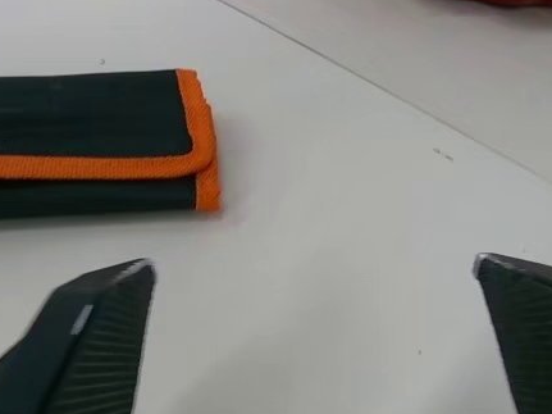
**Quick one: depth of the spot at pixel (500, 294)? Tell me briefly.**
Seen from the camera, the spot at pixel (500, 294) lies at a depth of 4 inches.

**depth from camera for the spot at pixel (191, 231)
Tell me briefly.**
Looking through the camera, the spot at pixel (191, 231) is about 7 inches away.

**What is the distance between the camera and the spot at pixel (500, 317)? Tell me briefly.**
The spot at pixel (500, 317) has a depth from the camera of 4 inches.

